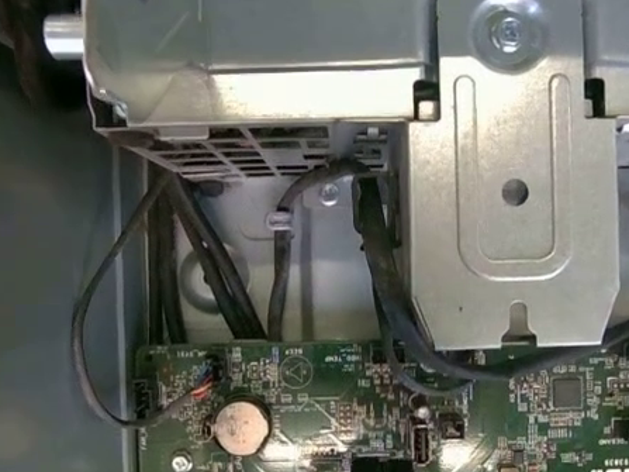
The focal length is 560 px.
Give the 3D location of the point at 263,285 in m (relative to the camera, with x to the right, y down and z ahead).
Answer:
(-0.020, 0.020, 0.226)

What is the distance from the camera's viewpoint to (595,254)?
0.407 ft

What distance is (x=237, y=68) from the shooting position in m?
0.130

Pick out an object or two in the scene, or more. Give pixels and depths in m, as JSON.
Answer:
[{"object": "round coin battery", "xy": [241, 423], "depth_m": 0.202}, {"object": "grey metal drive cage", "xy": [508, 189], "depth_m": 0.127}]

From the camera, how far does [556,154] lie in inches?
4.94

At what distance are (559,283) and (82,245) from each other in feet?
0.460

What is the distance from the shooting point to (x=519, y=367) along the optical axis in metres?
0.191

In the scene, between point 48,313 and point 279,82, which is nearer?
point 279,82

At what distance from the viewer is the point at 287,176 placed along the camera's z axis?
0.713 feet

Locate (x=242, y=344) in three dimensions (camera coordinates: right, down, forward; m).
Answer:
(-0.027, 0.041, 0.210)

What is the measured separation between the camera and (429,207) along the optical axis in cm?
12.7

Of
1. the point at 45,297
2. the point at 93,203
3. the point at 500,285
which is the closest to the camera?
the point at 500,285

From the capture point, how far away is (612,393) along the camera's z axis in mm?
201

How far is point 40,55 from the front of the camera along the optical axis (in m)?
0.134

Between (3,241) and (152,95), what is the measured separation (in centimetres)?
7.2

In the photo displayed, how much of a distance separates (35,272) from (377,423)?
0.414 ft

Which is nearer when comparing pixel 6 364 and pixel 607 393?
pixel 6 364

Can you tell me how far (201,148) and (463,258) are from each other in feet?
0.267
